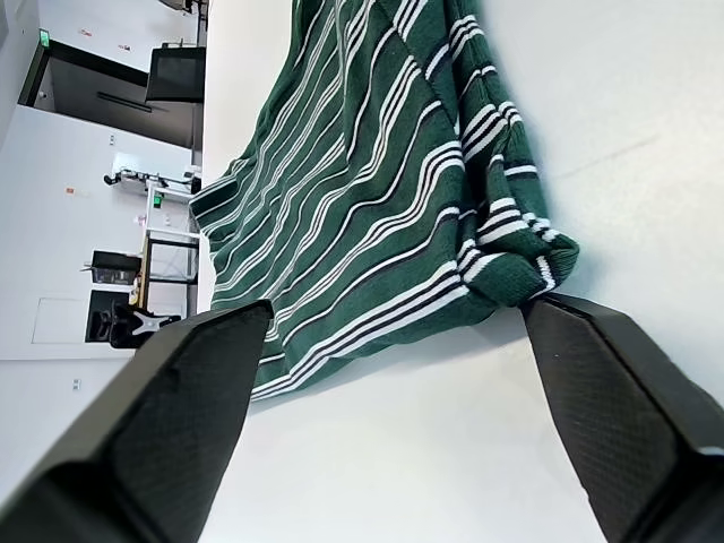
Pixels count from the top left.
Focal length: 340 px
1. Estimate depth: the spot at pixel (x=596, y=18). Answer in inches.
3.8 in
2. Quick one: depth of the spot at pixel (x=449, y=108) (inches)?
4.3 in
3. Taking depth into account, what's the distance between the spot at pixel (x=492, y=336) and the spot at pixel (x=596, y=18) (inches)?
3.8 in
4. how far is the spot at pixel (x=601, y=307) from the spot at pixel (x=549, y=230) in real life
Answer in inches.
1.0 in
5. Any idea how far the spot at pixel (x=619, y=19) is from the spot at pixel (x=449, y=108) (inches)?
1.9 in
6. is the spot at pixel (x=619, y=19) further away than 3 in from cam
yes
